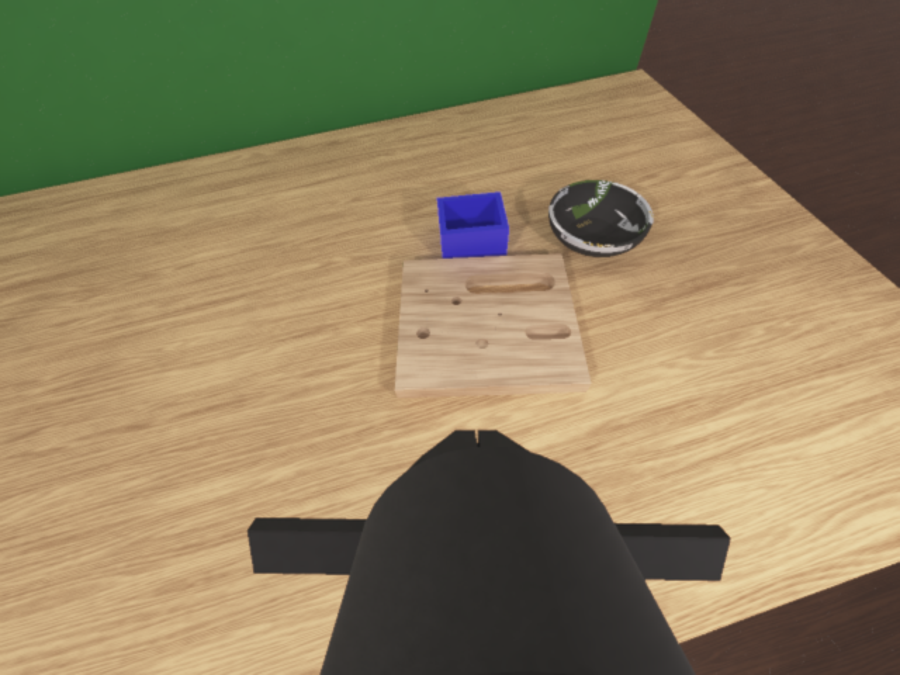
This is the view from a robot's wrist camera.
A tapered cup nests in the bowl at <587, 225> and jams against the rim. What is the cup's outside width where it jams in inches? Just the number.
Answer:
4.6
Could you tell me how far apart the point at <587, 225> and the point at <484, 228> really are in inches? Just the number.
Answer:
6.2
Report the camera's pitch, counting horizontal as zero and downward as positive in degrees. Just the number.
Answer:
57
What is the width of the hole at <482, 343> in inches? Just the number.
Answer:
0.5
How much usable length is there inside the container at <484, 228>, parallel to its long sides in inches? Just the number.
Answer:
2.7
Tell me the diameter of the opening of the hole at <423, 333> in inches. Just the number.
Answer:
0.6
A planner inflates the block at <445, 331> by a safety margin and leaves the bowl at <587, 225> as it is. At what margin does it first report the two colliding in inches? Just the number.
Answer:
0.4
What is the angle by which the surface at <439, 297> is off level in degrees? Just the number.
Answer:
0
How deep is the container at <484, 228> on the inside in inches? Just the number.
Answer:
1.8
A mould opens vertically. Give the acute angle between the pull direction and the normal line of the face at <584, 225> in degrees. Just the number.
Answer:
1
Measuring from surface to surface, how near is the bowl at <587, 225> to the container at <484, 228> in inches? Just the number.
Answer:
2.2
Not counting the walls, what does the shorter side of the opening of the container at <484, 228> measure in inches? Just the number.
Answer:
2.1
